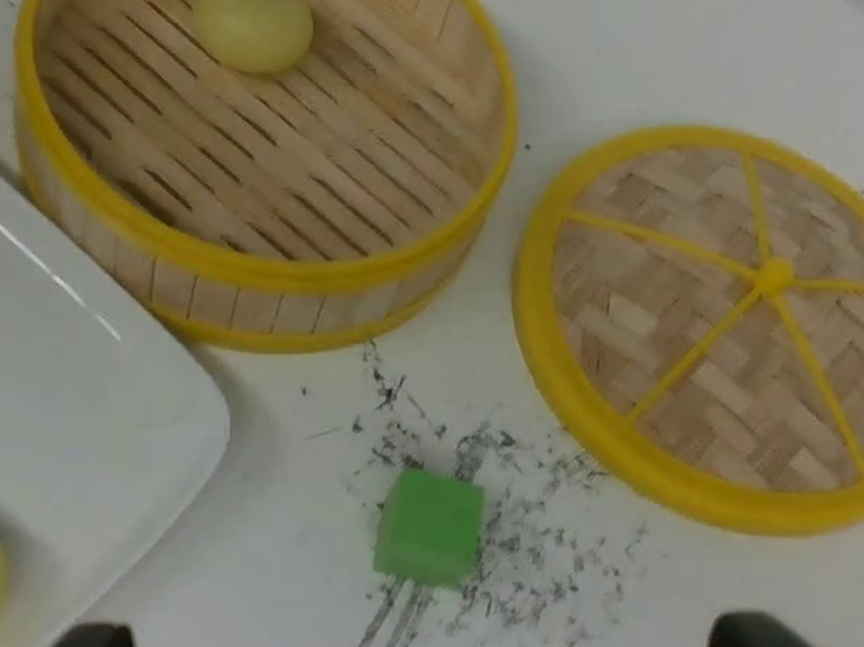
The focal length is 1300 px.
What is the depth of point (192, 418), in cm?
51.4
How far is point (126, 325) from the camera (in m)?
0.522
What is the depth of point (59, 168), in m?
0.491
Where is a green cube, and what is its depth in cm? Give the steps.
Position in the image: (430, 524)
Edge pixels: (418, 583), (445, 475)
Size in pixels = √((445 - 418)² + (583 - 475)²) = 111 px
Actual size ≈ 4.3 cm
Distance = focal length × actual size / size in pixels = 1300 × 4.3 / 111 = 50.4 cm
